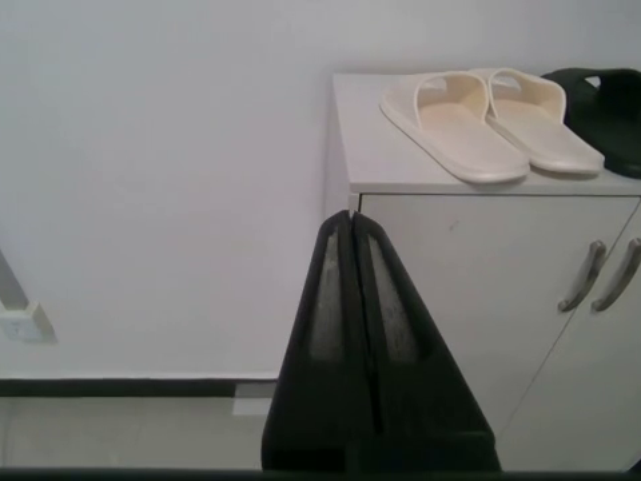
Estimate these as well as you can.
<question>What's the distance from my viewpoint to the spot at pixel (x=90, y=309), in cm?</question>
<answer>Around 64.1 cm.</answer>
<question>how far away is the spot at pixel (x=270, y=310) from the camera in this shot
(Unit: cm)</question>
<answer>66.5 cm, roughly.</answer>
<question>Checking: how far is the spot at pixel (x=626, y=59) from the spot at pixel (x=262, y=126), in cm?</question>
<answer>Somewhere around 40.7 cm.</answer>
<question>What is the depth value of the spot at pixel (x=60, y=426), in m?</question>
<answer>It's roughly 0.729 m from the lens.</answer>
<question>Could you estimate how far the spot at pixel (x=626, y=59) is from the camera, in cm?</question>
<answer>Roughly 47.8 cm.</answer>
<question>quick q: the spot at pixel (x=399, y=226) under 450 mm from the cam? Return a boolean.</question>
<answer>True</answer>
